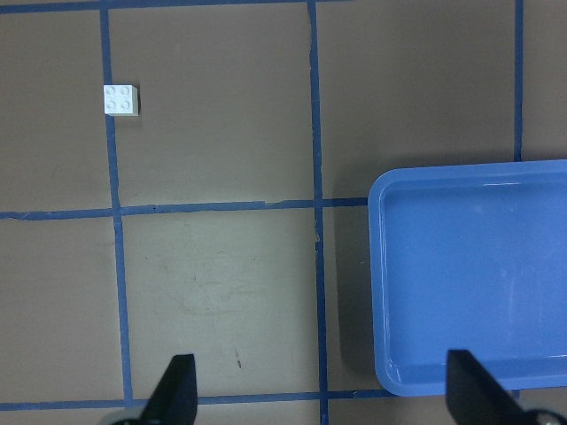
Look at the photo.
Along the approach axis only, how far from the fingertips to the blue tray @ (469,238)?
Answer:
Along where the gripper points, the separation between its tips and the blue tray is 13.4 in.
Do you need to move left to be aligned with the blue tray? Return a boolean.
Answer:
False
